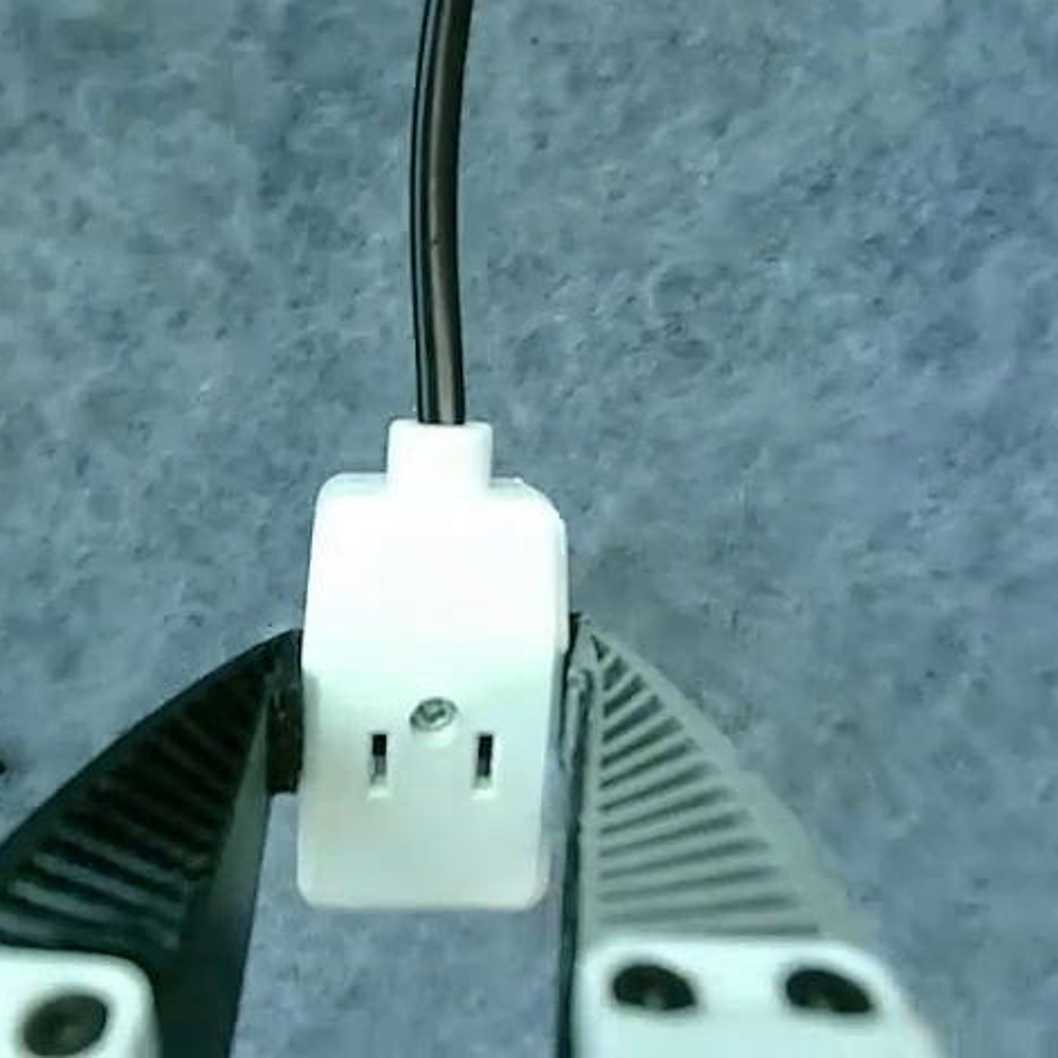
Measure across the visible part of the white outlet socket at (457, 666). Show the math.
True size ≈ 3.0 cm
Opposite edges: (304, 662), (557, 670)
Size in the image = √((557 − 304)² + (670 − 662)²) = 253 px
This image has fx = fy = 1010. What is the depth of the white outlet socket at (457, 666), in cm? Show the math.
Depth = focal length × true size ÷ size in the image = 1010 × 3.0 ÷ 253 = 12.0 cm
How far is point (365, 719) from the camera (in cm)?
11.9
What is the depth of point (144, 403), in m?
0.157
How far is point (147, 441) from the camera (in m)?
0.159
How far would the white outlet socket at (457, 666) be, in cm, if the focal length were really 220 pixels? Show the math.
Depth = focal length × true size ÷ size in the image = 220 × 3.0 ÷ 253 = 2.6 cm
